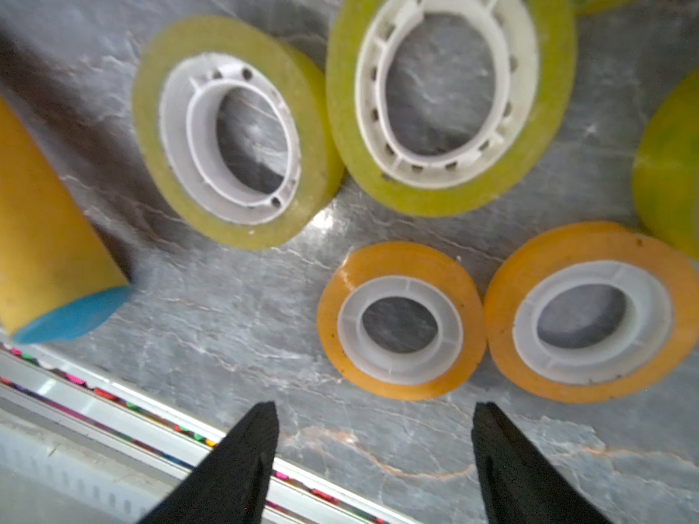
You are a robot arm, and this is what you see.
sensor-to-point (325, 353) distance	11.5 cm
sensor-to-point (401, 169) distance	6.6 cm
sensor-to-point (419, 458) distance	12.9 cm
